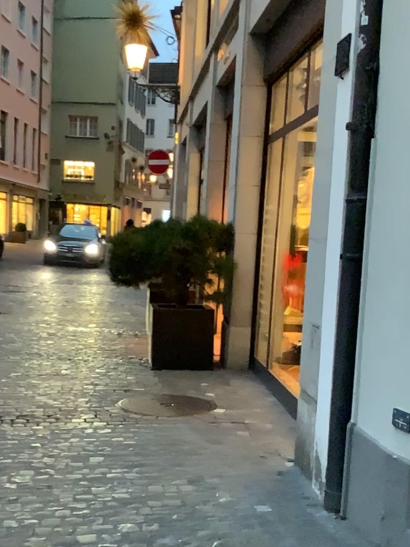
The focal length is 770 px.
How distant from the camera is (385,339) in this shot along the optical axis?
322 cm

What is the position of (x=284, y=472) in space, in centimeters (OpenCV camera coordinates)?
(43, 108, 413)

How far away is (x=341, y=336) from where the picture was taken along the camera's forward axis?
3694mm

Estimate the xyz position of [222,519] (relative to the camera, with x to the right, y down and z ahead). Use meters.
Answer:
(0.08, 1.11, 3.39)

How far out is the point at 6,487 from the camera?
369 centimetres

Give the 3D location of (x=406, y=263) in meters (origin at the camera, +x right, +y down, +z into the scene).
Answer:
(0.78, -0.04, 3.06)

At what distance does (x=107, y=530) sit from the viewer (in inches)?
126

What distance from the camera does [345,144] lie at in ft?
12.2

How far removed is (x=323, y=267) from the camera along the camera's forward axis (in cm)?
401

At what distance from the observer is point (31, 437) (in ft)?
15.1

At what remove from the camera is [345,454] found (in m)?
3.46

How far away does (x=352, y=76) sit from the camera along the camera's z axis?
3.64 m
